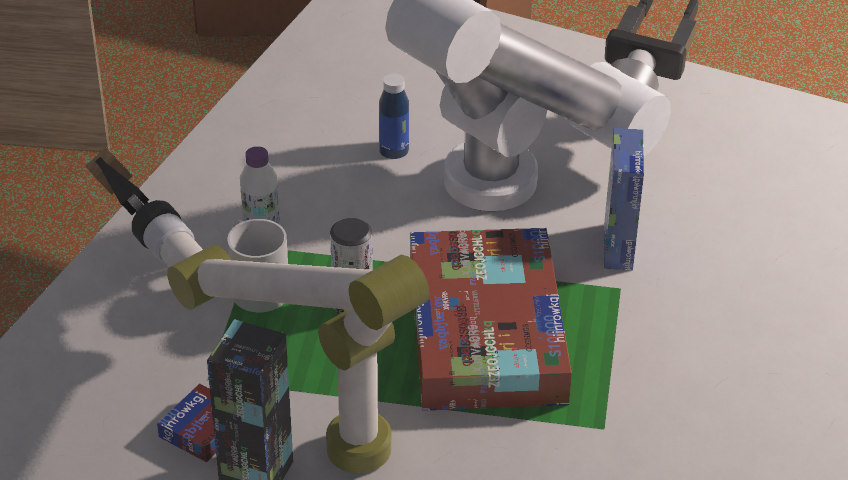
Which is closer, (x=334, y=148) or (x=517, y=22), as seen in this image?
(x=334, y=148)

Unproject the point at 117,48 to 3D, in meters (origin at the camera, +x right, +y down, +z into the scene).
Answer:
(-0.655, -0.409, 3.855)

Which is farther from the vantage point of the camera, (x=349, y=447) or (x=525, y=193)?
(x=525, y=193)

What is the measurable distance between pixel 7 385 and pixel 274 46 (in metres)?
0.791

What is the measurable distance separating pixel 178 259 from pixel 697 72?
0.941 metres

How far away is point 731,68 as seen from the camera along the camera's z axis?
3.821 m

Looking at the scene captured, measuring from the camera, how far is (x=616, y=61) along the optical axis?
2.543 metres

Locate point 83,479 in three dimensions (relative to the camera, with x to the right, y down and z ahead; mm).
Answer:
(-404, 284, 2139)

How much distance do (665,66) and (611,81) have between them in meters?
0.152

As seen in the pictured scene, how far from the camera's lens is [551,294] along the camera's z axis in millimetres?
2305

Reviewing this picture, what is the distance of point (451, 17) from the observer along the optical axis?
2244 mm

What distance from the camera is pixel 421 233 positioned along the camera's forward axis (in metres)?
2.392

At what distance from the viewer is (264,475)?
2.082 meters

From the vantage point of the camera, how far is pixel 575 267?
2.430 meters

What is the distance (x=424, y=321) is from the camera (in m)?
2.265

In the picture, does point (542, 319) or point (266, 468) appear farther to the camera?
point (542, 319)

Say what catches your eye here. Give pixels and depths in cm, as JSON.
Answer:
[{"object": "bottle", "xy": [393, 118], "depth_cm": 255.3}]

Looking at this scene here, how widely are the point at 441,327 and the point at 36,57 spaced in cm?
148.7
